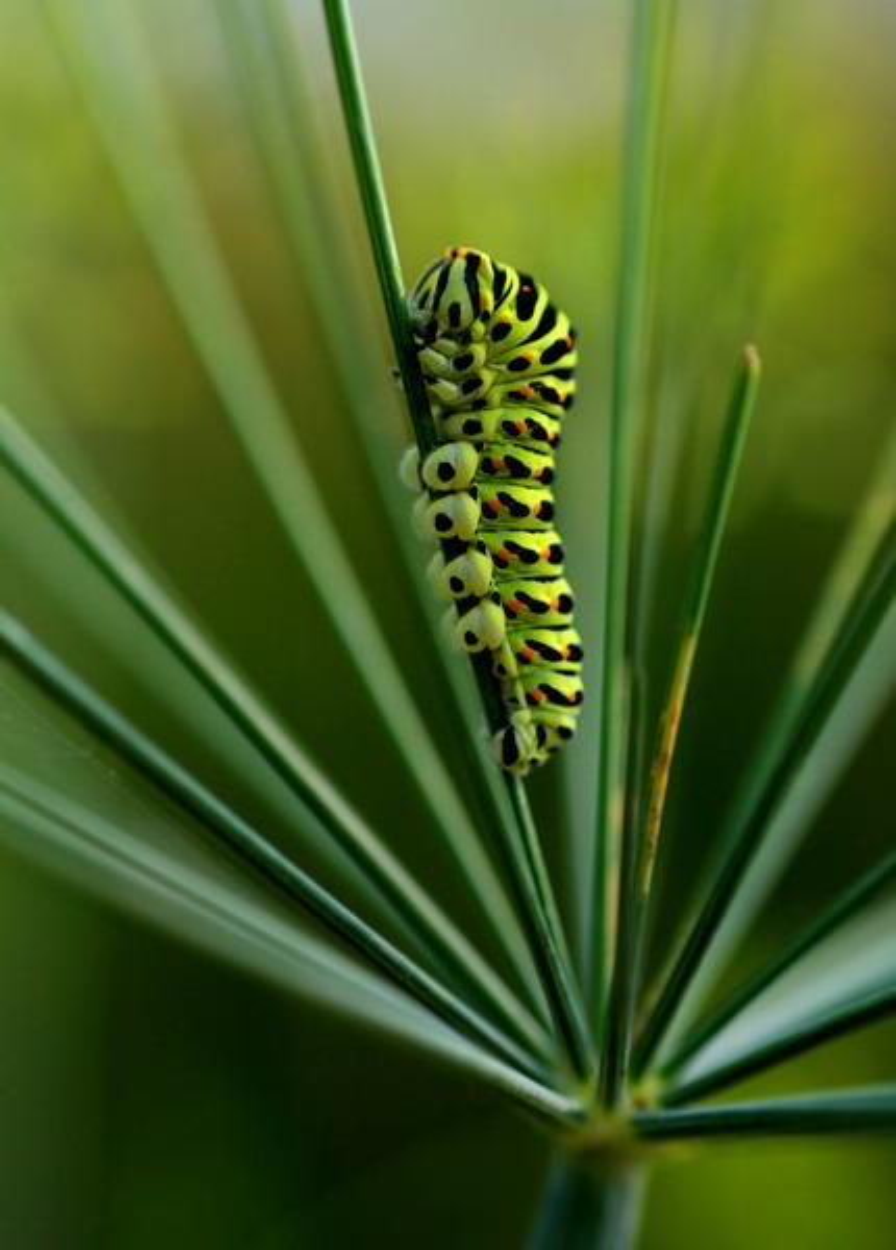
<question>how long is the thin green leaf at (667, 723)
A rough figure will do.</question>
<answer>Around 5 cm, longest side.</answer>
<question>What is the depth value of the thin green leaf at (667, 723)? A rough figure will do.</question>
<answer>Its depth is about 15 cm.</answer>
